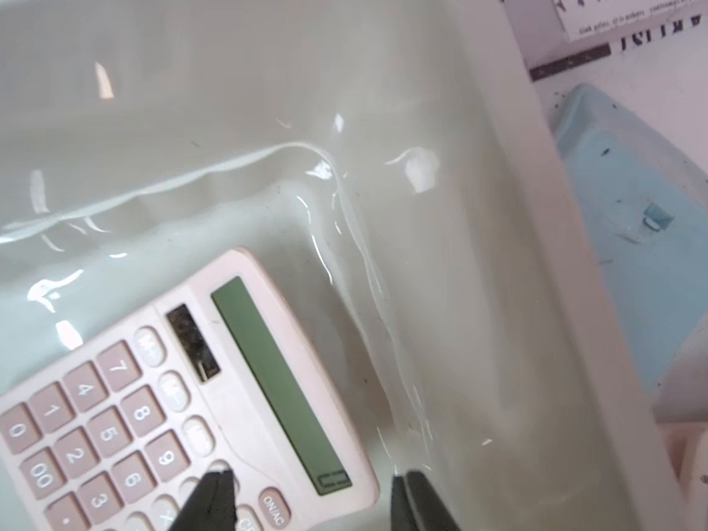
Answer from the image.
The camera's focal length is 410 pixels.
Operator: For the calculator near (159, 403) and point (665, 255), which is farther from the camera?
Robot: Point (665, 255) is farther.
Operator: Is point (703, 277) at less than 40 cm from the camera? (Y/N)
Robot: Y
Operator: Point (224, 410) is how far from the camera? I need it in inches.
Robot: About 6.9 in from the camera.
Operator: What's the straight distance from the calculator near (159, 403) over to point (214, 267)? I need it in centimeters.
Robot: Just about 6.0 cm.
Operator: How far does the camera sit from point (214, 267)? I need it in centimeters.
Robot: 17.2 cm or so.
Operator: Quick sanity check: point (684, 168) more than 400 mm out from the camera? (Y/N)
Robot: N
